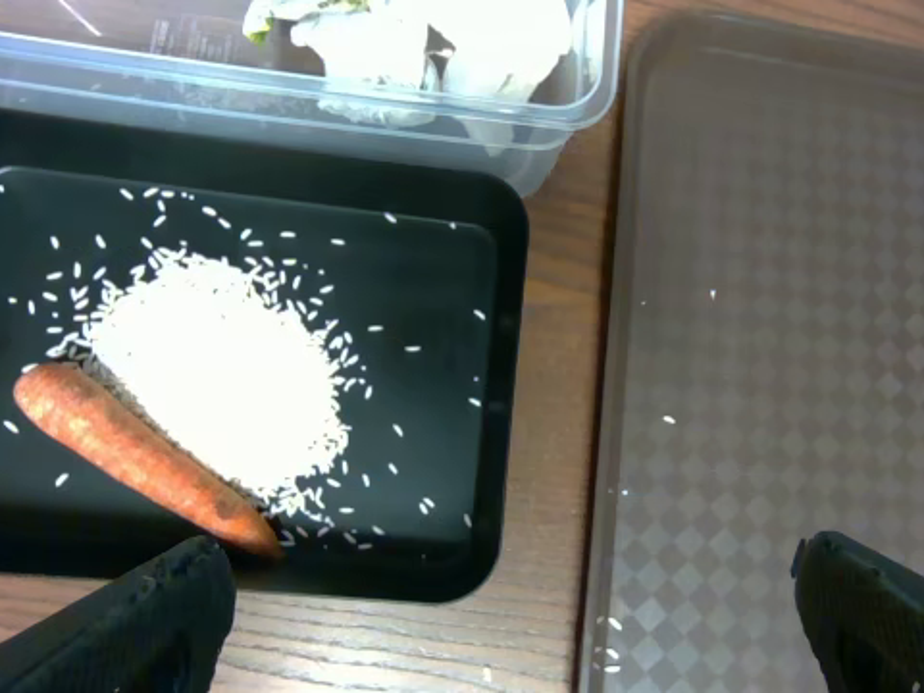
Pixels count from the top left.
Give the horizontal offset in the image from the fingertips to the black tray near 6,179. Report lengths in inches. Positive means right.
-9

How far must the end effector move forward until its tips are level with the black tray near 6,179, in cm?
23

